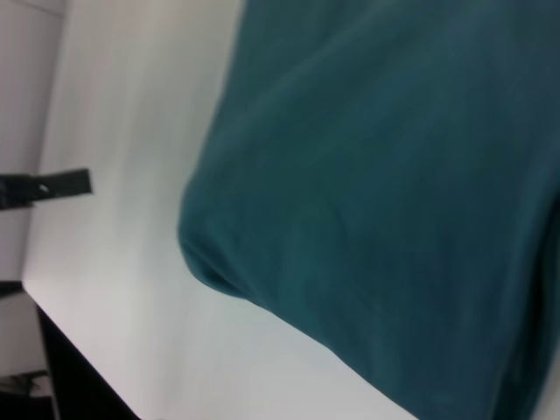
is point column 251, row 367 more distant from the lens than point column 176, row 388
Return JSON.
Answer: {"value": false}
Please tell me the depth of point column 526, row 299 as seen from the camera. (Unit: inches) Return JSON.
Answer: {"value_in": 9.0}
I'm wondering how far point column 32, row 80 is from point column 176, row 388. (Unit: inches) Return JSON.
Answer: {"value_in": 22.1}
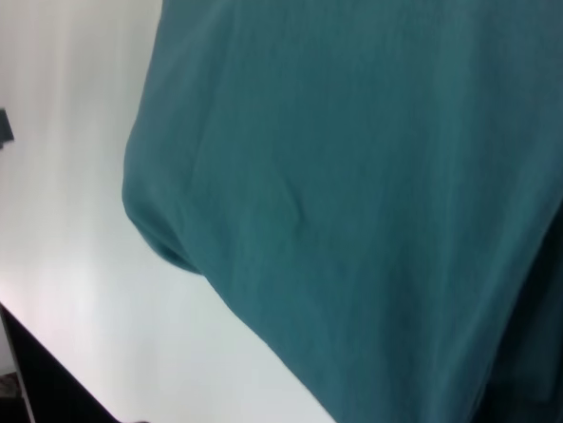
is point column 113, row 330 more distant from the lens than point column 311, row 416
Return JSON.
Answer: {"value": true}
Please tell me the depth of point column 41, row 295 as seen from the camera. (Unit: inches) Return JSON.
Answer: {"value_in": 22.6}
I'm wondering how far point column 311, row 416 is from point column 120, row 299. (Unit: inches) Return JSON.
Answer: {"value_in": 8.5}
